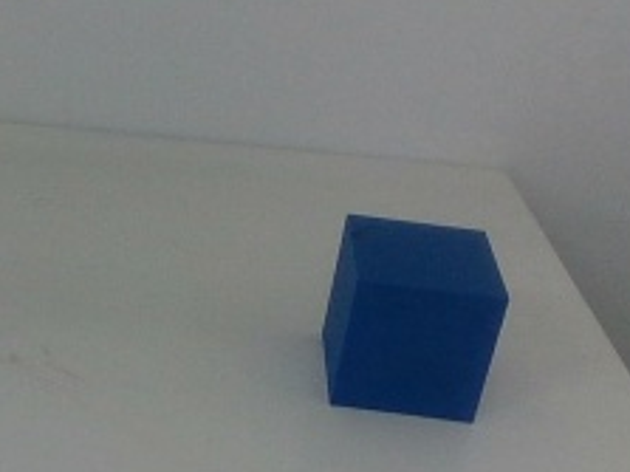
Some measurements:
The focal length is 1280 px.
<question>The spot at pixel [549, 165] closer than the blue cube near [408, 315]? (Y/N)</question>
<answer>N.</answer>
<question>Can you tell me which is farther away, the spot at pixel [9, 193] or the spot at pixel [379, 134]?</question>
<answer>The spot at pixel [379, 134].</answer>
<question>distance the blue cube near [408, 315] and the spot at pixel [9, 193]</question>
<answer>About 21.3 centimetres.</answer>
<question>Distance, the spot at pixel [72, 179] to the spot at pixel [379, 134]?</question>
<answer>About 17.3 centimetres.</answer>
